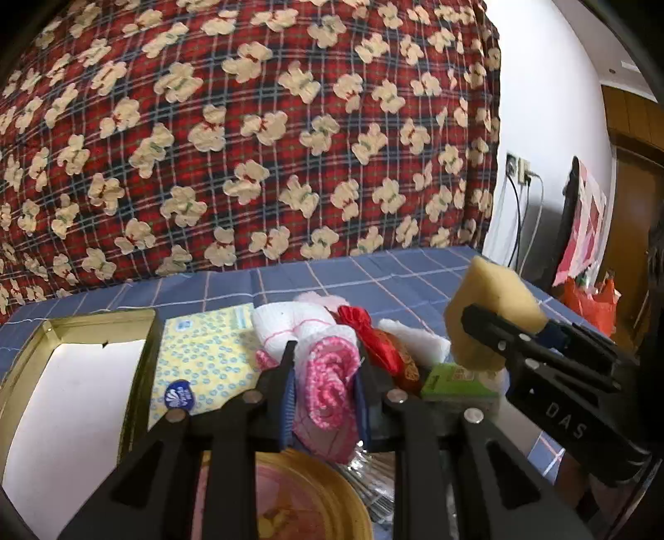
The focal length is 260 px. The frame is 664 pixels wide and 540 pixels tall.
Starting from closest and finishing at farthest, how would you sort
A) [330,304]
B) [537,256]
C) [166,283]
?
1. [330,304]
2. [166,283]
3. [537,256]

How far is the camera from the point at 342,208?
0.469m

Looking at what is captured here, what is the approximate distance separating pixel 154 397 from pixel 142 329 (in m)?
0.135

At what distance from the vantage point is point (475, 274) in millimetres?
147

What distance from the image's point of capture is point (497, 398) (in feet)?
0.465

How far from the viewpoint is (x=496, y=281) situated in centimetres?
13.2

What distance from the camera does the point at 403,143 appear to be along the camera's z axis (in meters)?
0.439

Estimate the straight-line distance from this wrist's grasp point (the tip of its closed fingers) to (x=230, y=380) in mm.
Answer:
70

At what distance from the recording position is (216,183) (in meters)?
0.354

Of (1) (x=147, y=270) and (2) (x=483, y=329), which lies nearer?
(2) (x=483, y=329)

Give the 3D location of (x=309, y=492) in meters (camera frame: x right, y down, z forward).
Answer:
(-0.007, 0.098, 0.089)

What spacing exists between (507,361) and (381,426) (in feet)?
0.264

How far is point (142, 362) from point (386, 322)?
23.4cm

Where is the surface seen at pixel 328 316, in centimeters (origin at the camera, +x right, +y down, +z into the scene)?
(0.2, 2.0, 15.5)

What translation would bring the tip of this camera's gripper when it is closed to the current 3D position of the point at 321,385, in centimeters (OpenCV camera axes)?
(-0.1, 0.2, -4.4)

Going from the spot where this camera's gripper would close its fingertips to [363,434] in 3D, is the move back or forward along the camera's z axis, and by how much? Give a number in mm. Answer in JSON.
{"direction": "back", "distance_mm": 60}

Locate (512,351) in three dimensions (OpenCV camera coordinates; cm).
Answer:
(9.1, 3.3, 9.5)

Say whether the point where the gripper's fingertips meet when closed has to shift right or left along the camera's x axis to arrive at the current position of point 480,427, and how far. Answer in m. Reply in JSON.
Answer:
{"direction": "right", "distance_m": 0.048}

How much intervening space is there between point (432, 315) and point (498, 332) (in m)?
0.221

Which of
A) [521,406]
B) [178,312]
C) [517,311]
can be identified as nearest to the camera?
[521,406]

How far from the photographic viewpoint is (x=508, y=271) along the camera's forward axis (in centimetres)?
14.8

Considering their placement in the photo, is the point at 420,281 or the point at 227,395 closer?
the point at 227,395

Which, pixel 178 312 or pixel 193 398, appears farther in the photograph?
pixel 178 312

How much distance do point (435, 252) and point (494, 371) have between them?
1.501 ft

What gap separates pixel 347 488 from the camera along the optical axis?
9.9cm

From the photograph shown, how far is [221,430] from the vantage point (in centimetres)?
6.0

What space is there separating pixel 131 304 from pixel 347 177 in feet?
1.425
